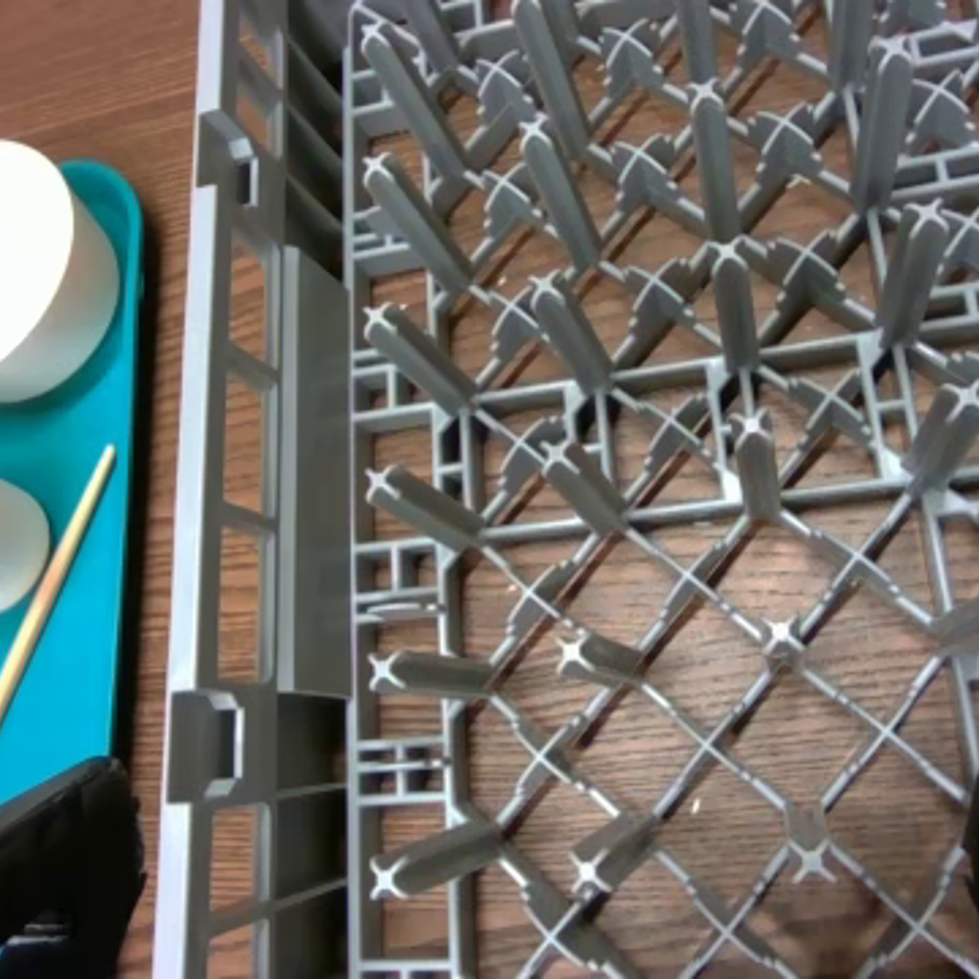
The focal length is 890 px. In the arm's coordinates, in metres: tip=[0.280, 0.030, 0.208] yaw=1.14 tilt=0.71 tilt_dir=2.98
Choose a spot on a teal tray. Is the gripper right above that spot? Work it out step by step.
Teal tray: at (33, 439)
Spot straight below the gripper: (700, 746)
Offset right in the image ≈ -0.299 m
Offset up in the image ≈ 0.130 m
Image right, in the arm's axes = (cos(yaw), sin(yaw)) = (cos(1.14), sin(1.14)) = (0.418, 0.909)
Image up, in the arm's axes = (-sin(yaw), cos(yaw)) = (-0.909, 0.418)
Move = offset right × image right + offset up × image up = -0.299 × (0.418, 0.909) + 0.130 × (-0.909, 0.418) = (-0.243, -0.217) m
New position = tip + move = (0.280, 0.030) + (-0.243, -0.217) = (0.037, -0.187) m
Distance to move = √((-0.243)² + (-0.217)²) = 0.326 m
Lined up (within 0.02 m)? 0.326 ≥ 0.02, so no
